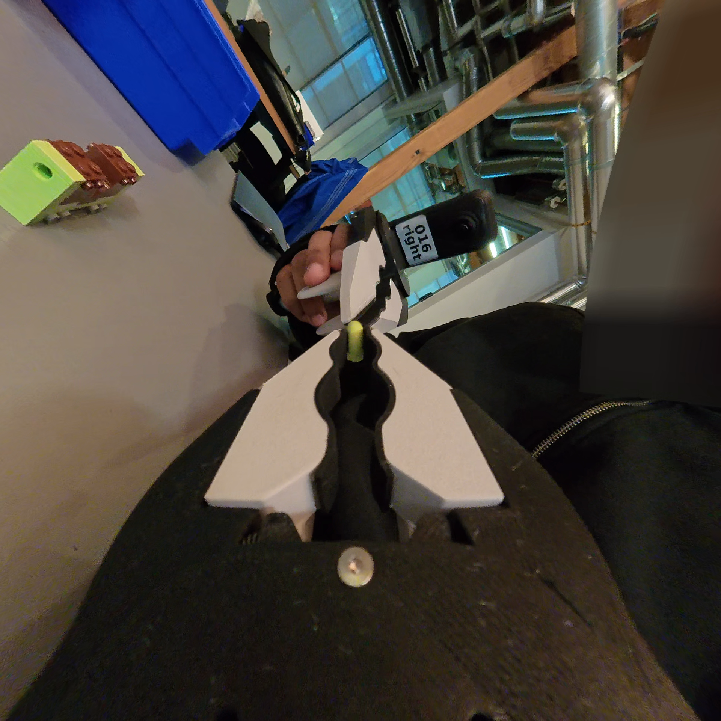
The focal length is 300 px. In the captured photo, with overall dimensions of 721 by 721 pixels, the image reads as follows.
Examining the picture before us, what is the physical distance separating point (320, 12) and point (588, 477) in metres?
7.422

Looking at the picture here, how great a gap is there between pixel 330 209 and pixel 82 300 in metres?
2.059

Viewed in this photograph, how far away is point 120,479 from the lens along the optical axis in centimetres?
11.2

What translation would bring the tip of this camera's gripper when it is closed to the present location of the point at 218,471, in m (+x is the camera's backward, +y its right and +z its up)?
(0.083, -0.033, -0.040)

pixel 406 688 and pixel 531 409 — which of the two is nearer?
pixel 406 688

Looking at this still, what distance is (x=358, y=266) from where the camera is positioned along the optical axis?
0.172 m

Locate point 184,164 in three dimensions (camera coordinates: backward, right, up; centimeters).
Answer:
(-32.8, -19.1, 21.2)

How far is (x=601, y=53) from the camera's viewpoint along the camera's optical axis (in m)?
1.921

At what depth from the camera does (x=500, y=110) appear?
8.595ft

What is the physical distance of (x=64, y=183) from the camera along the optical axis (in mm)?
124

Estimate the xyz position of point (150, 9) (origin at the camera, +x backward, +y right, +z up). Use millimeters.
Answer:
(-244, -170, 284)

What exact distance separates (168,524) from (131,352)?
4.60 inches

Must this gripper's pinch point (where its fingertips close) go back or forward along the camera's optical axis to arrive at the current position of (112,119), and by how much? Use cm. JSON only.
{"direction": "forward", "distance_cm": 8.8}

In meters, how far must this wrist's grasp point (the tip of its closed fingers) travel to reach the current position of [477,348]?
0.177

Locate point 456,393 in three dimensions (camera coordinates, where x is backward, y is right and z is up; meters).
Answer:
(-0.094, 0.030, -0.010)

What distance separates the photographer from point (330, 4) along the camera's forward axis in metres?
4.855

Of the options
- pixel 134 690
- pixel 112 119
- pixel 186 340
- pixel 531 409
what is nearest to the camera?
pixel 134 690

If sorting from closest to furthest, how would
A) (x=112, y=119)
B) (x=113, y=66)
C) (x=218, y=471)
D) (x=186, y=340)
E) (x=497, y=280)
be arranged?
(x=218, y=471) < (x=186, y=340) < (x=112, y=119) < (x=113, y=66) < (x=497, y=280)

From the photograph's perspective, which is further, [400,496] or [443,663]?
[400,496]

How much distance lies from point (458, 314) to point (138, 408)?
330.3 centimetres

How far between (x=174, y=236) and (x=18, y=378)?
0.170m

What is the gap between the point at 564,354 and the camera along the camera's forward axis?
25.6 centimetres

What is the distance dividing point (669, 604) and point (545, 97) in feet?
10.255

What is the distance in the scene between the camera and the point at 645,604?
14.2 cm

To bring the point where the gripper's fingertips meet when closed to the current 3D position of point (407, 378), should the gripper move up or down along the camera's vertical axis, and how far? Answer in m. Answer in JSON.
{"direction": "down", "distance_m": 0.020}

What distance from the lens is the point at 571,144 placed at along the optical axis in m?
2.194

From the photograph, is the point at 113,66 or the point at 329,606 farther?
the point at 113,66
